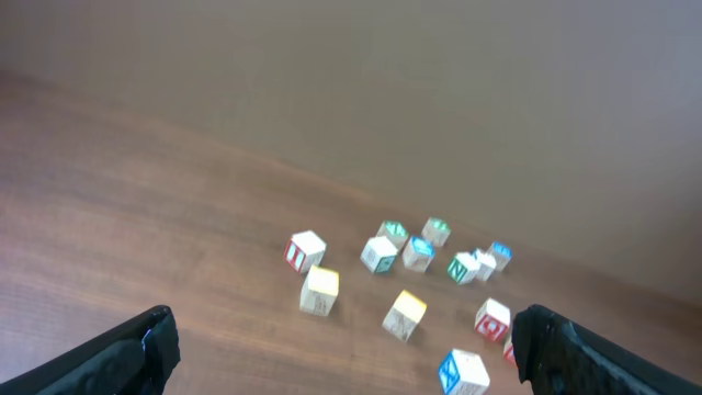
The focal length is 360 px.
To bring the red-edged cube located at <494, 317> into the middle of the view after focusing on the pale cube located at <320, 286>, should I tell the operator to pan left or right?

Right.

Which answer, left or right, is the true side of the gripper where the red-edged cube located at <494, 317> sits in the camera view?

Right.

Sliding a ruler held flat across the picture from its bottom edge upward, which of the pale cube located at <320, 286> or the blue-faced cube located at <464, 377> does the ruler reach first?

The blue-faced cube.

Suppose you tipped the photo onto its side so its top edge faced right. Which of the blue-faced cube located at <464, 377> or the red-edged cube located at <494, 317> would sit nearer the right edge?

The red-edged cube.

Suppose a straight sweep across the picture passes the blue-faced cube located at <464, 377> and then the pale cube located at <320, 286>. Does it end on the left or right side?

Left.

